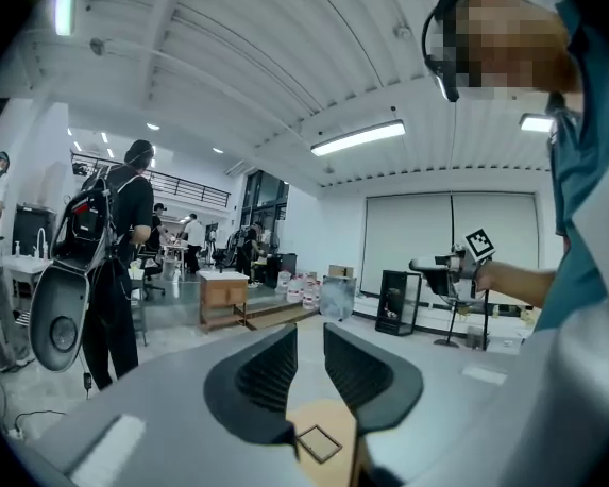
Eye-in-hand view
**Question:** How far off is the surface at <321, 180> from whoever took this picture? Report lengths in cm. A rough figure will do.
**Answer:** 363 cm

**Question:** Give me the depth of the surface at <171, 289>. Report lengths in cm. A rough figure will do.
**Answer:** 230 cm

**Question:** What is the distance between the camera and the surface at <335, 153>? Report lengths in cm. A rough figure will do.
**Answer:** 252 cm

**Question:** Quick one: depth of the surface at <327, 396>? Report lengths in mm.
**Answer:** 1027 mm

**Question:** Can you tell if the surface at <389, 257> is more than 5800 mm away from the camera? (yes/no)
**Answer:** no

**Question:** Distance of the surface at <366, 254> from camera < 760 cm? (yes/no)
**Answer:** yes

